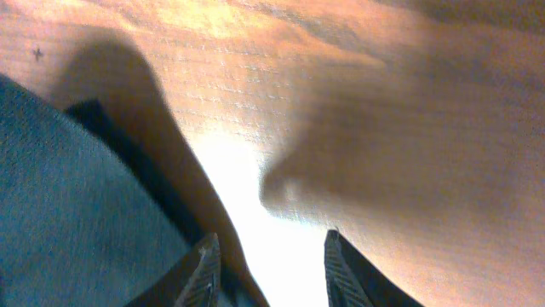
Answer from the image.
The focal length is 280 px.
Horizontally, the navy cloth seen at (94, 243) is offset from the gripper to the left.
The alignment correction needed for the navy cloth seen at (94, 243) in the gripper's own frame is 89 millimetres to the left and 28 millimetres down.
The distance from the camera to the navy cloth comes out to 138 millimetres.
